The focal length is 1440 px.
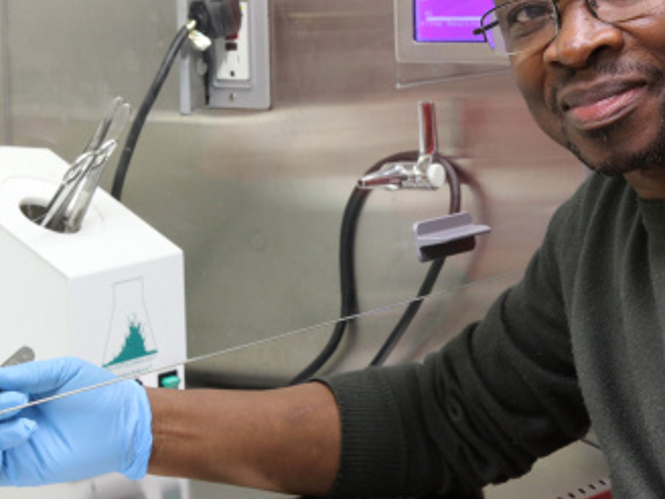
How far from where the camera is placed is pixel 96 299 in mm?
1254

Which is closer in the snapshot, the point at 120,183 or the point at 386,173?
the point at 120,183

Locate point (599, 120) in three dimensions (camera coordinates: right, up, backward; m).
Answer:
(0.21, 0.10, -1.11)

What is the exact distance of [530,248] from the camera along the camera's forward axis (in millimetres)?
1854

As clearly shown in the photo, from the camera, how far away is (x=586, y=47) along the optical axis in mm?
1097

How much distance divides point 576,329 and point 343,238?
19.0 inches

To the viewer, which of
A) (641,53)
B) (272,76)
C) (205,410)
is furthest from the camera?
(272,76)

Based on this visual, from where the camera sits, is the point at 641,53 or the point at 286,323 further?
the point at 286,323

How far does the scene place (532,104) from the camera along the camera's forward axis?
121cm

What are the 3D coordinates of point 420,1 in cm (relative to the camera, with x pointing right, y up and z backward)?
(11, 30, -176)

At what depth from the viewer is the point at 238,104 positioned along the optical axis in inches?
64.7

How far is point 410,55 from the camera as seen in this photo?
5.79 feet

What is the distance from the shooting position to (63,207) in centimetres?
130

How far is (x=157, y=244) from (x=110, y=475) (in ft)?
1.00

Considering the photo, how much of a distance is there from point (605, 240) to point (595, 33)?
0.26 meters

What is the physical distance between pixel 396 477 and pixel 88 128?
1.52 feet

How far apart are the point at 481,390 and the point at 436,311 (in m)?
0.28

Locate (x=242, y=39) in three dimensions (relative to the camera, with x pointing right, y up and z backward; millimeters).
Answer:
(-103, 240, -1646)

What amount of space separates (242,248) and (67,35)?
0.29 metres

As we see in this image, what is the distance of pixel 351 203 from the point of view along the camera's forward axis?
5.64ft

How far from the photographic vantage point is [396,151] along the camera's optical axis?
1.75m

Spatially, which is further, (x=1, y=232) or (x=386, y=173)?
(x=386, y=173)

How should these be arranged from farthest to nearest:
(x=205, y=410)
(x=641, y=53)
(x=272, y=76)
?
(x=272, y=76) → (x=205, y=410) → (x=641, y=53)
